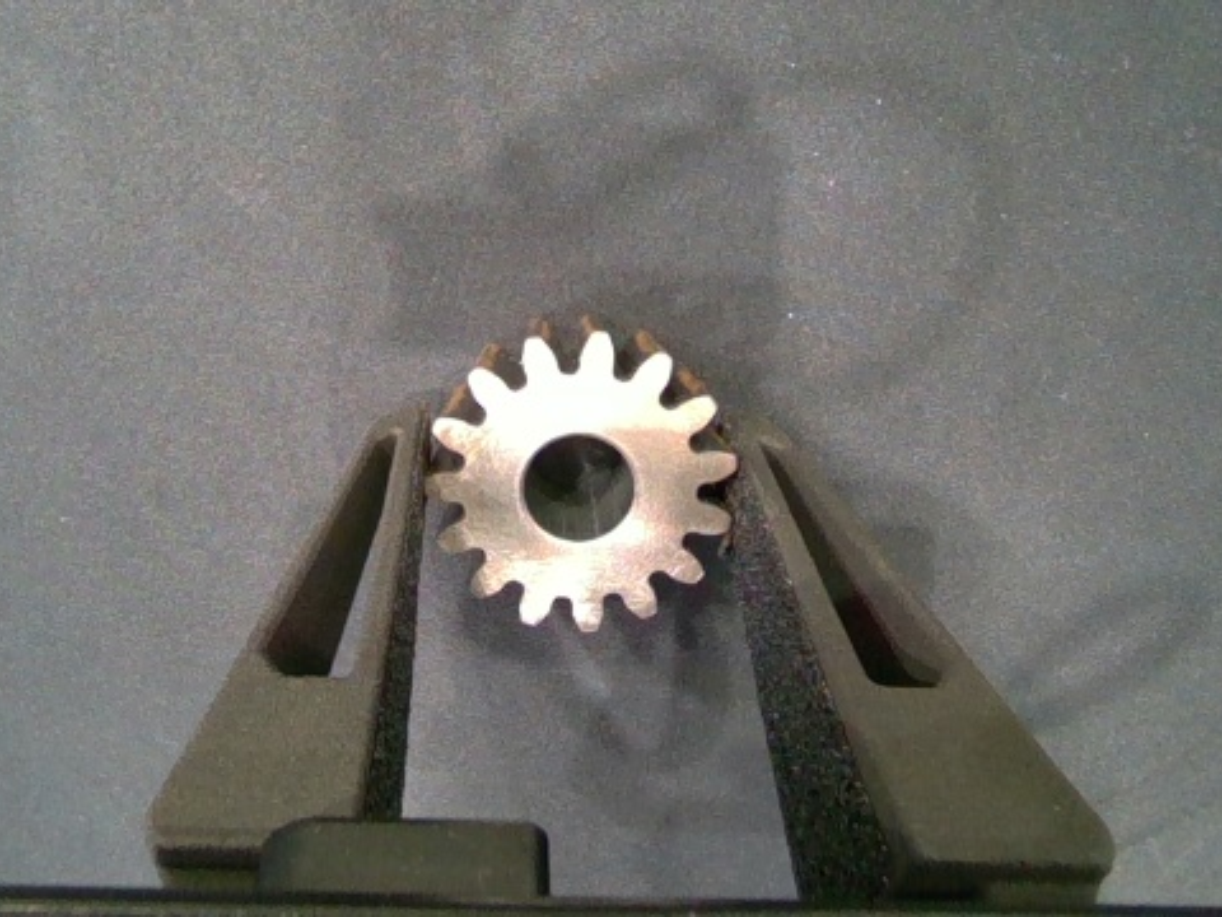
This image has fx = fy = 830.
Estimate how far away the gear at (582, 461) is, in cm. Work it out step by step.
Physical span ≈ 3.9 cm
Edges: (570, 601), (595, 327)
Span in the image = sqrt((595 - 570)^2 + (601 - 327)^2) = 275 px
Distance = focal length * physical span / span in the image = 830 * 3.9 / 275 = 11.8 cm
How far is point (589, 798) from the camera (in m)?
0.154
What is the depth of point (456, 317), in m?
0.131
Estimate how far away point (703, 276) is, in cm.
12.7
